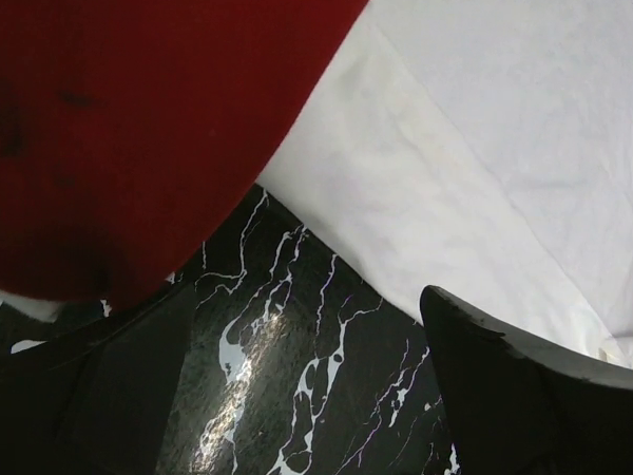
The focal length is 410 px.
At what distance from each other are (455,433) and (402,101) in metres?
0.18

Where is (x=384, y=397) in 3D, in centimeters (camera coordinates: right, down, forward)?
(4.3, 10.2, 26.0)

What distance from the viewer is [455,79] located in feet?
0.86

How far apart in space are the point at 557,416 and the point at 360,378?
18.8 cm

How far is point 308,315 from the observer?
0.22 meters

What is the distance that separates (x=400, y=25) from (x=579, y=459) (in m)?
0.23

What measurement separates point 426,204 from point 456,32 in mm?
108

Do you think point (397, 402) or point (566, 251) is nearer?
point (397, 402)

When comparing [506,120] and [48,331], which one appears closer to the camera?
[48,331]

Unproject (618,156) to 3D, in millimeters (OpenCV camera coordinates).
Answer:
(298, -79, 405)

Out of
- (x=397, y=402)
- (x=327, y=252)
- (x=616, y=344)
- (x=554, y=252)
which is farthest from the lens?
(x=616, y=344)

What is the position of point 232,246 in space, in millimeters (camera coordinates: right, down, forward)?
(-39, 4, 191)

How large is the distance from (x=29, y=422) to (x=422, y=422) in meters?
0.27

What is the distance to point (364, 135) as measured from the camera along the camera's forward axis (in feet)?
0.74

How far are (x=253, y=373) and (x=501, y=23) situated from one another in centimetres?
27.6

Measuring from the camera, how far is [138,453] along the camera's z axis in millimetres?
103

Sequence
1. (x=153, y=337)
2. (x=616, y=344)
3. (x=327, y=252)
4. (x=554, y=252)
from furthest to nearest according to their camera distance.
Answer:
1. (x=616, y=344)
2. (x=554, y=252)
3. (x=327, y=252)
4. (x=153, y=337)

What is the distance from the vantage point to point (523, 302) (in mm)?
337

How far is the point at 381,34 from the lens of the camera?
0.22 m

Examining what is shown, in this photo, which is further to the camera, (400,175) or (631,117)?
(631,117)

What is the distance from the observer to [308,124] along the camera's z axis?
206mm

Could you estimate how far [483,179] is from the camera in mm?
289

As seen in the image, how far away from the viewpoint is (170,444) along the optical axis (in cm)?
18.5
